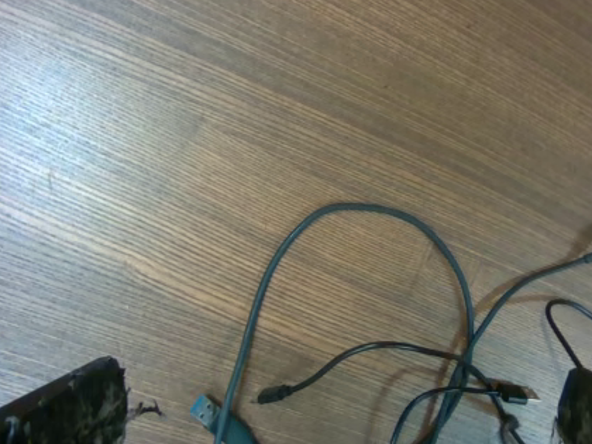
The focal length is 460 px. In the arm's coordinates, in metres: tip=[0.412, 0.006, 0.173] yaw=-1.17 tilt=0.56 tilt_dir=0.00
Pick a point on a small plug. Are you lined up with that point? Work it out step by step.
Small plug: at (271, 393)
Going straight down, the gripper lands at: (272, 298)
Offset right in the picture: about 0.000 m
Offset up in the picture: about -0.058 m
Picture right, in the arm's axes = (cos(yaw), sin(yaw)) = (cos(-1.17), sin(-1.17)) = (0.390, -0.921)
Picture up, in the arm's axes = (-sin(yaw), cos(yaw)) = (0.921, 0.390)
Move = offset right * picture right + offset up * picture up = 0.000 * (0.390, -0.921) + (-0.058) * (0.921, 0.390) = (-0.053, -0.023) m
Goal = tip + move = (0.412, 0.006) + (-0.053, -0.023) = (0.359, -0.017) m
Distance to move = sqrt((-0.053)^2 + (-0.023)^2) = 0.058 m
Lined up (within 0.02 m)? 0.058 >= 0.02, so no
